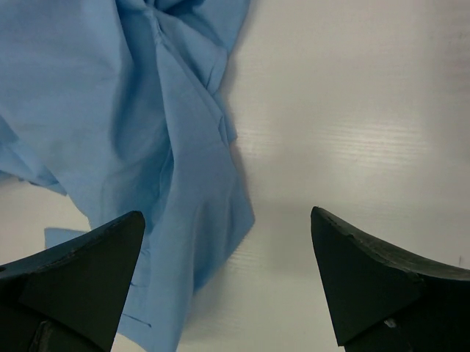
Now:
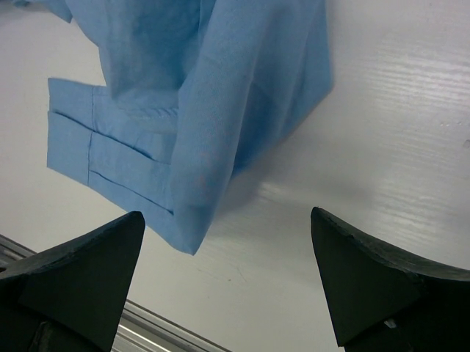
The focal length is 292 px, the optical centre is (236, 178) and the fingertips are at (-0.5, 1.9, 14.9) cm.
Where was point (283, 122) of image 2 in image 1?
[225, 246]
